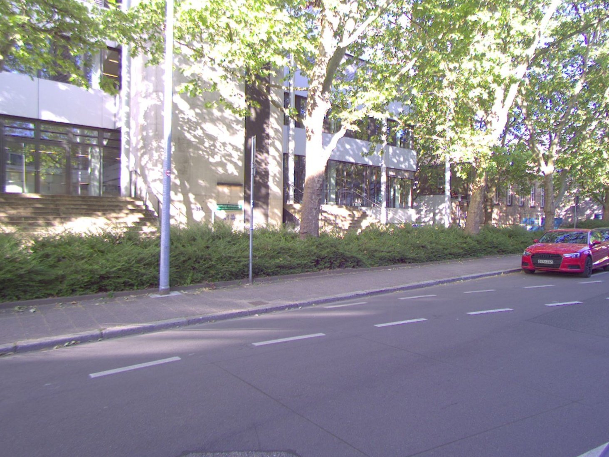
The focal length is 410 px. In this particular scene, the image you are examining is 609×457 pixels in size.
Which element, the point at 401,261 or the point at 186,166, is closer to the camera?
the point at 401,261

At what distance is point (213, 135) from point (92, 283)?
435 inches

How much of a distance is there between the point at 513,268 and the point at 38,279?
13.0m

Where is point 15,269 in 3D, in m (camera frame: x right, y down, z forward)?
(-4.78, 0.65, 6.88)

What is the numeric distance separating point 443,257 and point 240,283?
827cm

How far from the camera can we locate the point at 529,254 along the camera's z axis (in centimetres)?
1272

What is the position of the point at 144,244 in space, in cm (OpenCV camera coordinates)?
(-356, 34, 920)

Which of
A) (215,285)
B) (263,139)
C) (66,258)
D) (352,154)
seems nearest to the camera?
(66,258)

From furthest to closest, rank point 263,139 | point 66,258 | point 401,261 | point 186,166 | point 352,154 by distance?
point 352,154 → point 263,139 → point 186,166 → point 401,261 → point 66,258

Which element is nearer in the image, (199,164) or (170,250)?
(170,250)

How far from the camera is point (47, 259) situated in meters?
7.77

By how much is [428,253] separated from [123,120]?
1252cm

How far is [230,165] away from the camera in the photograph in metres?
18.1

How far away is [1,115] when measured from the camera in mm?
16995

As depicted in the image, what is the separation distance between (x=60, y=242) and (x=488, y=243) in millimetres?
14723

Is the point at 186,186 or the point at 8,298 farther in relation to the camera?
the point at 186,186

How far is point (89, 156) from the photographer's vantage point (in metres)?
19.9

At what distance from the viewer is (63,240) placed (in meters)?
8.17

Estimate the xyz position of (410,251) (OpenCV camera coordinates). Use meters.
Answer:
(3.50, 0.74, 13.58)

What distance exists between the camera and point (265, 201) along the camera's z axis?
760 inches

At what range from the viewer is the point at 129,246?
8.50 m

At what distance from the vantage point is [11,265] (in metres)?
6.92

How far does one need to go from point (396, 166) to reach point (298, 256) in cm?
2426
